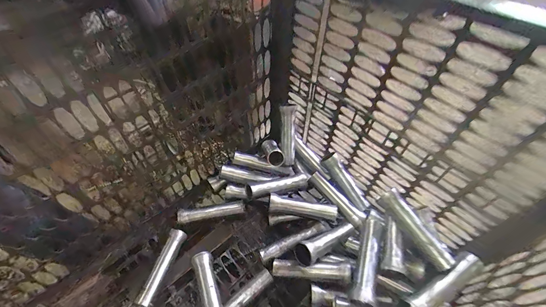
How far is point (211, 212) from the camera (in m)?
0.757
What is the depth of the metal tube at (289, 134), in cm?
84.8
